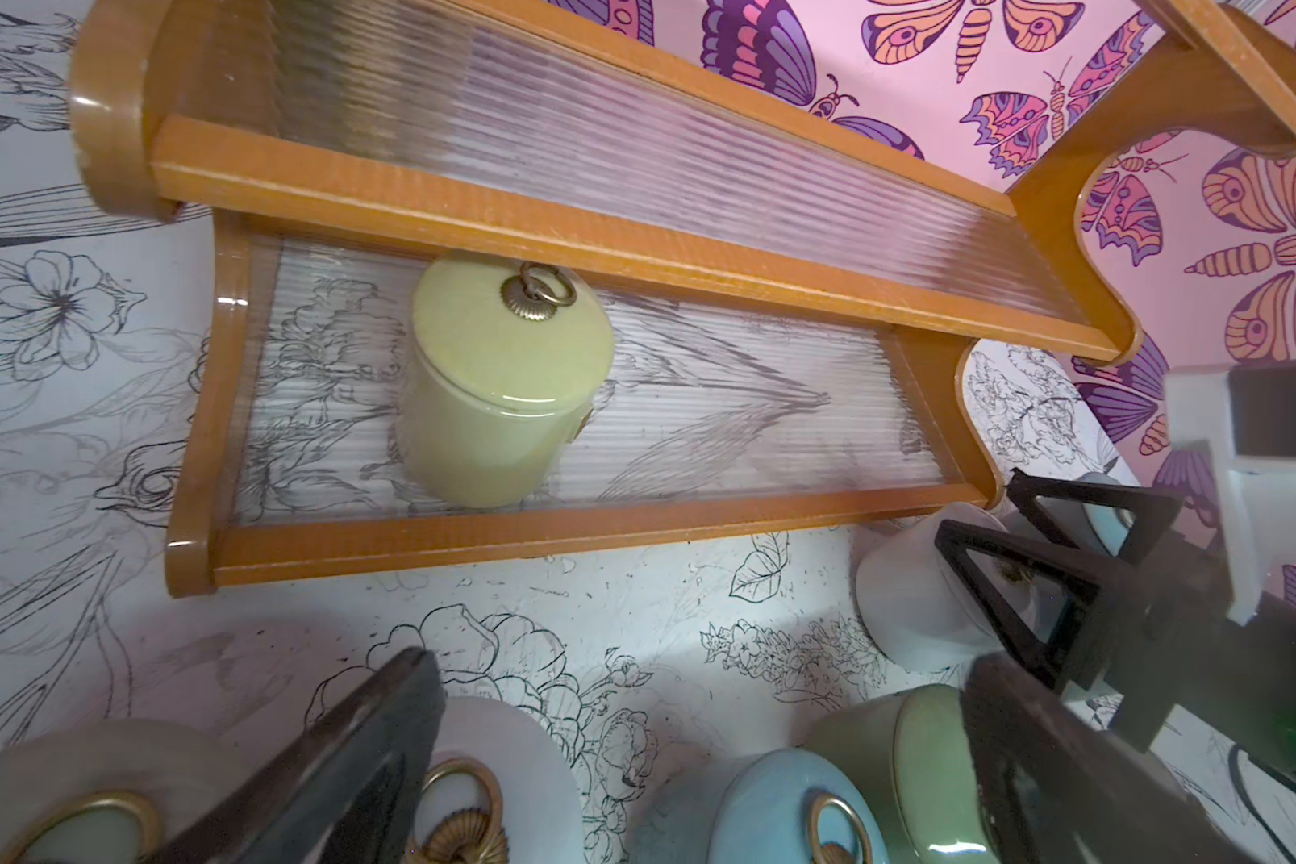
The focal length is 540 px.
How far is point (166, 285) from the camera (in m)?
0.257
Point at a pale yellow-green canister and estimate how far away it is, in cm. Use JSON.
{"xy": [514, 331], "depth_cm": 20.2}
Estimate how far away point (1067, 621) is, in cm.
23.0
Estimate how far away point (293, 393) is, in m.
0.258
